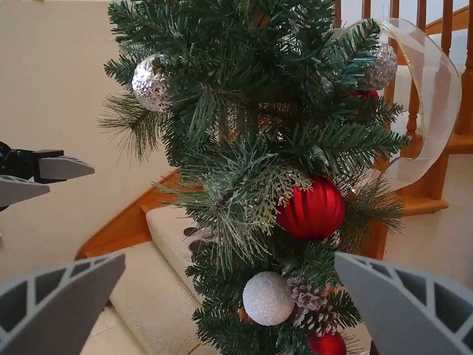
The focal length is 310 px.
1. From where the camera stands, is the ornament seen at (268, 300) or the red ball seen at (313, 215) closer? Use a full sentence.
Of the red ball seen at (313, 215) and the ornament seen at (268, 300), the one nearer the lens is the red ball.
2. Would a ruler show the red ball seen at (313, 215) as wider than 5.2 inches? Reply YES or NO.
NO
